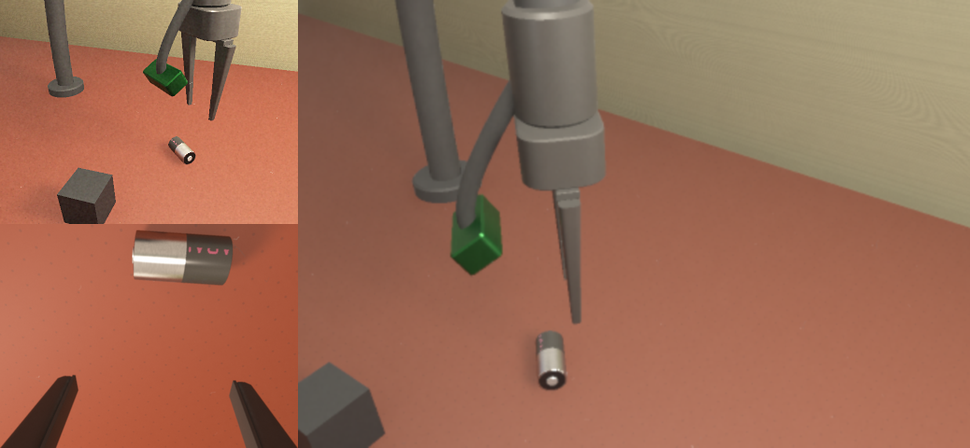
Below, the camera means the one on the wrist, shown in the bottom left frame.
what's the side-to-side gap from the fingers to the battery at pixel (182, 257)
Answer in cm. Right: 1.3 centimetres.
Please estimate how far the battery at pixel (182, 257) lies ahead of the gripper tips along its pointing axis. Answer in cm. ~6.4 centimetres.
